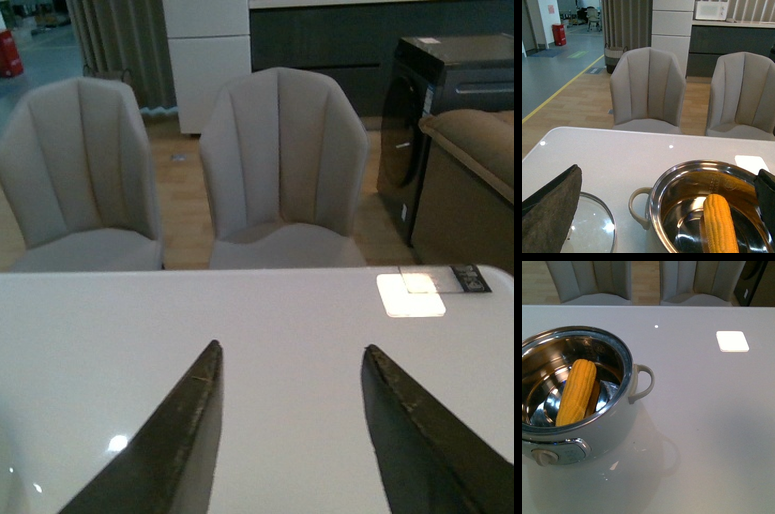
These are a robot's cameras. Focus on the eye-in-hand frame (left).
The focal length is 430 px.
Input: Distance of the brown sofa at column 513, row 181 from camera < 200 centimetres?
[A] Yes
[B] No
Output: A
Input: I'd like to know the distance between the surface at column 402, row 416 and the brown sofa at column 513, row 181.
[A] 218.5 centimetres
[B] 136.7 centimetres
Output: B
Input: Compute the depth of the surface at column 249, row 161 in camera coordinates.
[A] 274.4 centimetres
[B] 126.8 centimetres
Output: B
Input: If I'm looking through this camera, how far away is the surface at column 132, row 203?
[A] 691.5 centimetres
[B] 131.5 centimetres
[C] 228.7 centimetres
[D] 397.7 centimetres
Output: B
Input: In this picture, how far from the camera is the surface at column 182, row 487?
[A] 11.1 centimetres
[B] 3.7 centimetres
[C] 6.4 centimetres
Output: C
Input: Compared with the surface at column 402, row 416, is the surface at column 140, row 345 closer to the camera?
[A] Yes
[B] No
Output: B
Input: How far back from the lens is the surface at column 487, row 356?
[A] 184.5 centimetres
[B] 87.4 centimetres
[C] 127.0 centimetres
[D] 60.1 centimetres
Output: D
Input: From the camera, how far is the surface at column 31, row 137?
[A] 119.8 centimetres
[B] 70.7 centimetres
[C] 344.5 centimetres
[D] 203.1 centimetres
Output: A
